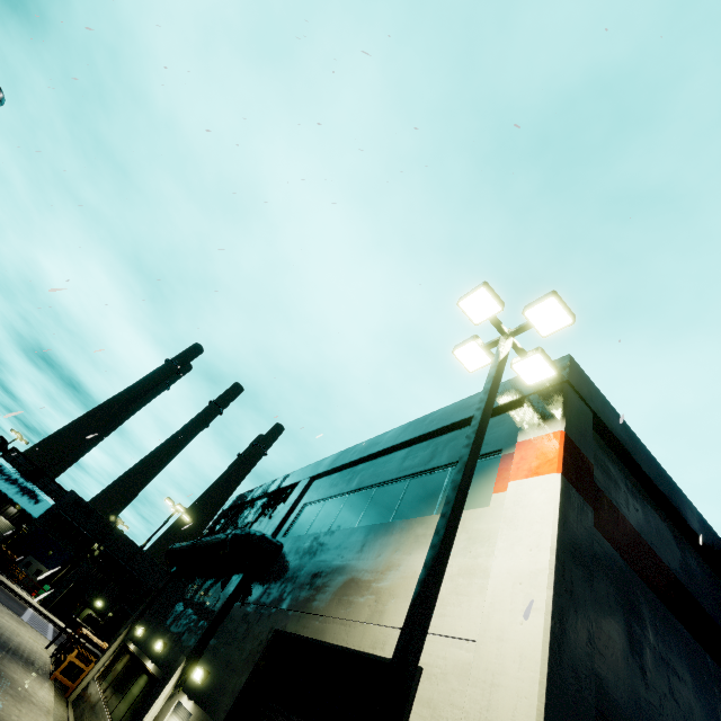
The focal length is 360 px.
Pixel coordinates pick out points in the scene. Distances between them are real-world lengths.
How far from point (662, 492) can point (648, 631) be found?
3.39m

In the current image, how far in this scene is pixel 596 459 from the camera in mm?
7414

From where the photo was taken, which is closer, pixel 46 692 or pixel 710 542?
pixel 710 542

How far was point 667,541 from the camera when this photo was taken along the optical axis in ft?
25.6

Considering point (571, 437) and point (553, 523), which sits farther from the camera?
point (571, 437)

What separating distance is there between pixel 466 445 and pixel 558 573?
1.98m

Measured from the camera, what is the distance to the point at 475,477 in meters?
7.93

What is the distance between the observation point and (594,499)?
6.64 m

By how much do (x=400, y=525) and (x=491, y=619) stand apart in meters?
3.63

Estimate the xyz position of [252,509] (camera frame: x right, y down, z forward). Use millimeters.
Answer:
(-5675, 7874, 19016)

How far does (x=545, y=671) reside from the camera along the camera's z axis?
3959 mm

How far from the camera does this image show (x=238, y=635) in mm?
9836

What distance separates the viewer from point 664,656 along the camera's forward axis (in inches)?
231

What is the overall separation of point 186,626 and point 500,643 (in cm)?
1327

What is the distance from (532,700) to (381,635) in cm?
307

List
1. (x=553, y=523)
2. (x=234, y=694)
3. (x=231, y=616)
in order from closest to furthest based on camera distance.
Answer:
(x=553, y=523) < (x=234, y=694) < (x=231, y=616)

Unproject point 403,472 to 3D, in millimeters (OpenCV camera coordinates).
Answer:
(1226, 3168, 10188)

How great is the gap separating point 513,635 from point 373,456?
8.07 m

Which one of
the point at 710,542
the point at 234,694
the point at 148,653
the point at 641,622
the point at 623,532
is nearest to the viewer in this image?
the point at 641,622

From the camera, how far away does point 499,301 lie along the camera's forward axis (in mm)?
7117

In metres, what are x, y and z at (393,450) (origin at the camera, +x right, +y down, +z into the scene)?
(1.08, 2.90, 11.66)

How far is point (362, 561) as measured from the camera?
8.34 m

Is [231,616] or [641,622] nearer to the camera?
[641,622]
